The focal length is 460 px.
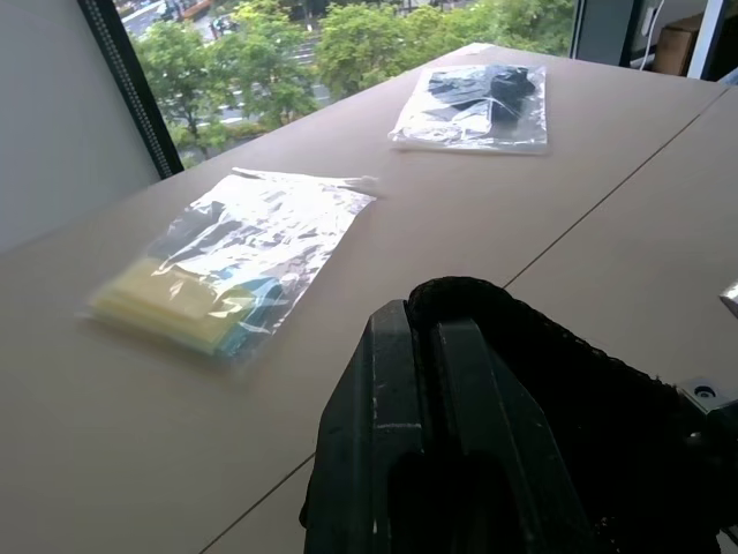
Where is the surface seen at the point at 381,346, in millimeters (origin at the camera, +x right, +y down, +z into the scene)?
(2, 11, 76)

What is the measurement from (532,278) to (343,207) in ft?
0.596

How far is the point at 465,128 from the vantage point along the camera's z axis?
20.41 inches

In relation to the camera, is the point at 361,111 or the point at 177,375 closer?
the point at 177,375

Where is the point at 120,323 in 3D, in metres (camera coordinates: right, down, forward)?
(-0.184, 0.033, 0.333)

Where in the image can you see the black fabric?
(543,380)

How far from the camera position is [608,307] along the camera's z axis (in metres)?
0.302

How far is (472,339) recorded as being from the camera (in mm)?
77

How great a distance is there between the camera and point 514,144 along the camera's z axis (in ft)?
1.570

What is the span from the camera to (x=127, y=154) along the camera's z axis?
2.658ft

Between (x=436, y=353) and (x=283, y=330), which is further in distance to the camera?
(x=283, y=330)

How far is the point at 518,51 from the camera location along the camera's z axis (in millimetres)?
695

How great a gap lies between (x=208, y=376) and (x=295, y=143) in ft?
1.089

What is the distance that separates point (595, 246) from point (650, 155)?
166 mm

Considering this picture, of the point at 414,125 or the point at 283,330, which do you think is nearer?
the point at 283,330

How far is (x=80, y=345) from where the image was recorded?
32.1cm

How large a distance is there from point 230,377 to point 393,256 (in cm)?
15.5

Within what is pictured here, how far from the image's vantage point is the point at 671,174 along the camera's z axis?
41.2cm
